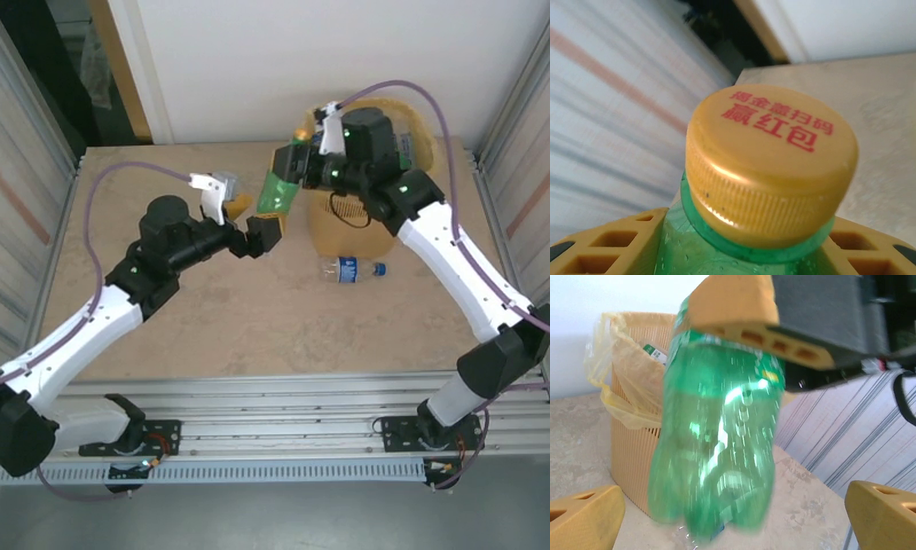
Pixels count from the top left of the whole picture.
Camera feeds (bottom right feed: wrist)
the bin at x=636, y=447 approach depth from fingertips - 0.20 meters
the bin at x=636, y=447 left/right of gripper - Left
